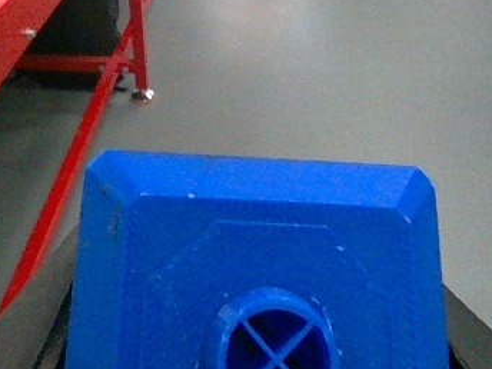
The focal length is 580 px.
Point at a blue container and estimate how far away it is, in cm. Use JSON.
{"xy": [255, 293], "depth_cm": 6.4}
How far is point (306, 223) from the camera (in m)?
0.064
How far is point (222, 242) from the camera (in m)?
0.065
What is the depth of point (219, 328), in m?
0.062
